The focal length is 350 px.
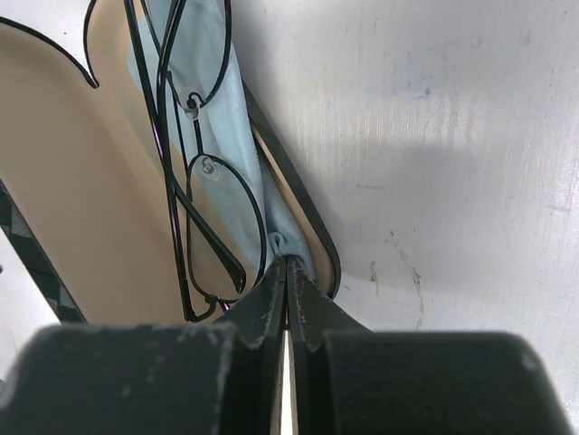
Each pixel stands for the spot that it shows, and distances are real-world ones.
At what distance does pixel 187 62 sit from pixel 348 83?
0.218 feet

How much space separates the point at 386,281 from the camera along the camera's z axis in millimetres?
138

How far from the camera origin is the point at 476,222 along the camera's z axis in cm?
11.6

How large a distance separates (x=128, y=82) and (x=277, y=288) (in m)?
0.130

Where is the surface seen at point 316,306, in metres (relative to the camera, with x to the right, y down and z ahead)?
(0.007, 0.022, 0.091)

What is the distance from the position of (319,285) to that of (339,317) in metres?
0.064

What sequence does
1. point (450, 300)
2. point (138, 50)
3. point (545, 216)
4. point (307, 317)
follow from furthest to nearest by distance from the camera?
point (138, 50), point (450, 300), point (545, 216), point (307, 317)

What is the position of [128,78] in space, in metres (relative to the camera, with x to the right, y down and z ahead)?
(-0.077, -0.069, 0.167)

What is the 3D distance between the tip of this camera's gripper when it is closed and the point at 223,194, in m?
0.041

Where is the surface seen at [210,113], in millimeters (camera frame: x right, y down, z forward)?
(-32, -44, 143)

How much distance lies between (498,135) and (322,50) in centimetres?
6.6

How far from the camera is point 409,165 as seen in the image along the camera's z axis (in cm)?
12.2

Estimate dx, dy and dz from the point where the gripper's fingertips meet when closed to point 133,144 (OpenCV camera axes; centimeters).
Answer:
(-7.5, -5.5, 2.2)

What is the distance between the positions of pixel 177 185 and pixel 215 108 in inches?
1.62

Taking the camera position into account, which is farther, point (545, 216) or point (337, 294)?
point (337, 294)

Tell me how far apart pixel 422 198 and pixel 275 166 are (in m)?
0.056

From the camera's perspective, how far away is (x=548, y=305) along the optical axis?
0.111m

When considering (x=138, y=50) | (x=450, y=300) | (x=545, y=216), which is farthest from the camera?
(x=138, y=50)

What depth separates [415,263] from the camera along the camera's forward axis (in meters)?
0.130

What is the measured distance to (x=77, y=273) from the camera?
5.07 inches

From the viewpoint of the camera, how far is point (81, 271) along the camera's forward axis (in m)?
0.130

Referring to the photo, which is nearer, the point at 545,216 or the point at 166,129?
the point at 545,216

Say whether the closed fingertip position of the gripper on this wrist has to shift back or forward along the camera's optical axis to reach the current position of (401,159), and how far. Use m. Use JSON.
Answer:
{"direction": "back", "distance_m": 0.027}

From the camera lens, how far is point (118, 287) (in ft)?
0.456

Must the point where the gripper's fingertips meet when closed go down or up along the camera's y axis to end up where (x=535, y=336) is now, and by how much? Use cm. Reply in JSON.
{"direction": "down", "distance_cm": 2.0}

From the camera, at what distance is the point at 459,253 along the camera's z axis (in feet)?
0.397
